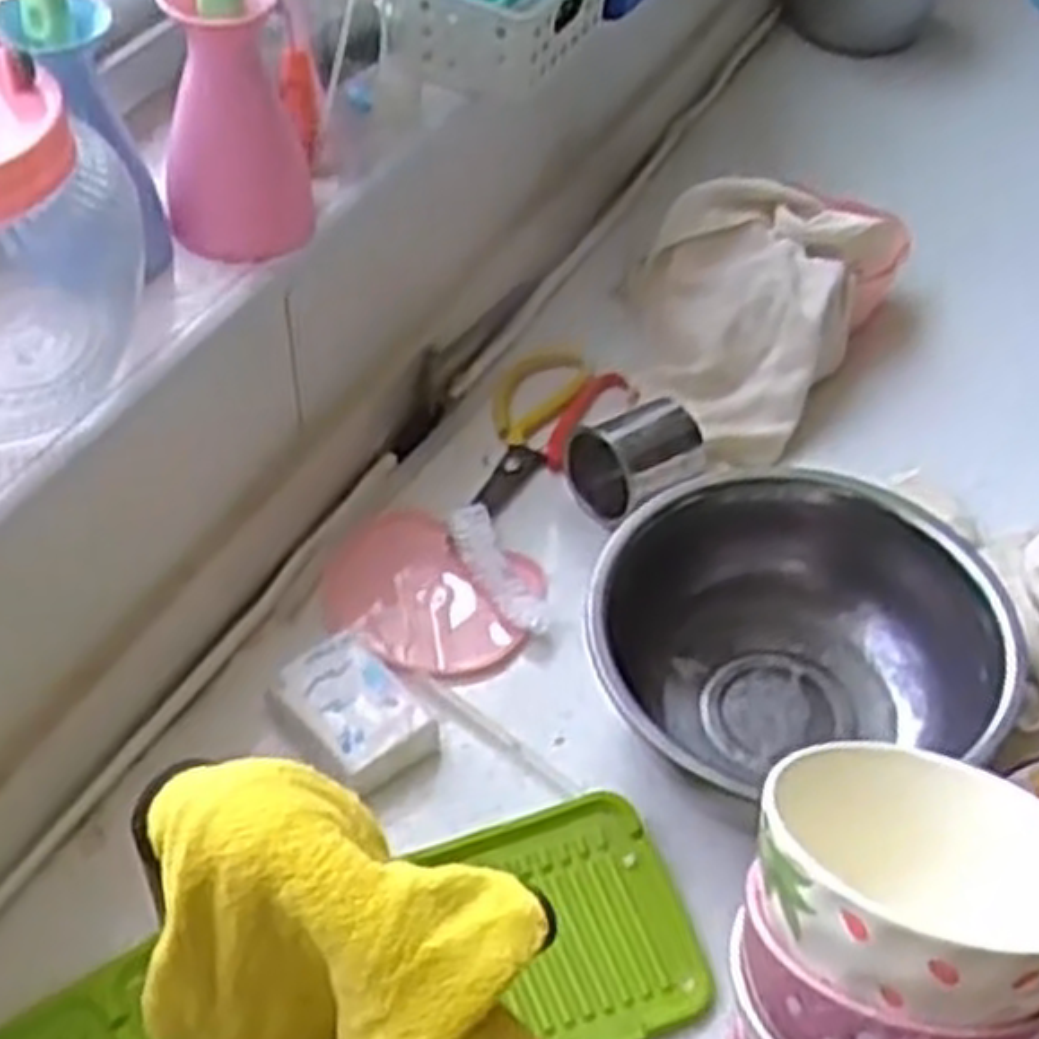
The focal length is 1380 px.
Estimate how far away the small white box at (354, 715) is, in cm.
67.0
